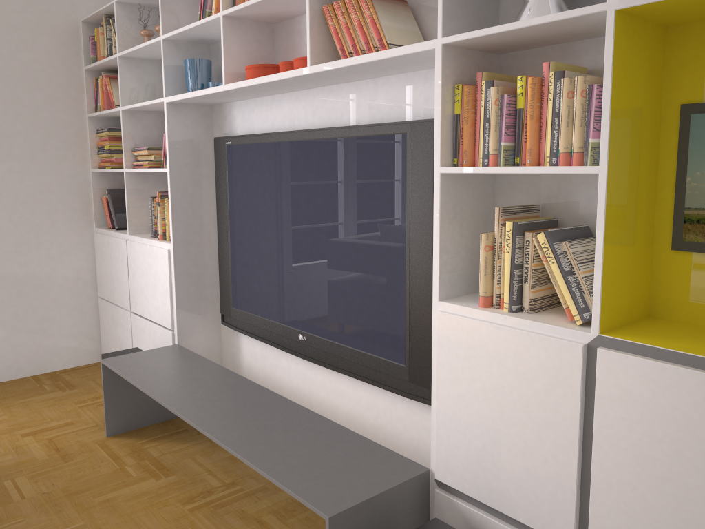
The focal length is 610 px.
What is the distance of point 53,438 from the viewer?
3311 millimetres

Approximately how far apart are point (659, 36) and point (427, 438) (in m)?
1.65

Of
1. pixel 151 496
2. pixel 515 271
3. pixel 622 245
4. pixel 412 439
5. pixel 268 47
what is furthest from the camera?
pixel 268 47

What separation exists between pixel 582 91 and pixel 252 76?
5.36 ft

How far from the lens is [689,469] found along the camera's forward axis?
1.39m

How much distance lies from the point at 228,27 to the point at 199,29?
13.5 inches

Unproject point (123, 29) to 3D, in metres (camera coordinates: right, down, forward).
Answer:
(-1.44, -1.39, 3.83)

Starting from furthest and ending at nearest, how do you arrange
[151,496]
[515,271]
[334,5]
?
1. [151,496]
2. [334,5]
3. [515,271]

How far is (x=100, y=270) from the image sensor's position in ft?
14.6

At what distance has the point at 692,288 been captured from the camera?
1.64 metres

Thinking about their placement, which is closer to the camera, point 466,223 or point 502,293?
point 502,293

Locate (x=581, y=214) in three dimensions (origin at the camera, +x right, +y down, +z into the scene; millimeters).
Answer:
(697, -113, 1859)

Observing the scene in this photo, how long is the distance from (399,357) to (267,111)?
57.7 inches

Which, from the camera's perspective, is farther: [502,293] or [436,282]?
[436,282]

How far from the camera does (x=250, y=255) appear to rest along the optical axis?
10.6 ft

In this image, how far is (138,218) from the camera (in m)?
4.01

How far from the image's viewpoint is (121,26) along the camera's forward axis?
150 inches

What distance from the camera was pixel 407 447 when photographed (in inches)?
100

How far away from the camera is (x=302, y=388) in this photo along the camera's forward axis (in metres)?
3.11

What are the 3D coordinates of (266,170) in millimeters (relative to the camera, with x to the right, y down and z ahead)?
(-428, -402, 3025)

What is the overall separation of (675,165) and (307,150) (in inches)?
61.4

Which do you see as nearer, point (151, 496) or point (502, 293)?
point (502, 293)

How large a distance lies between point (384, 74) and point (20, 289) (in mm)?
3169
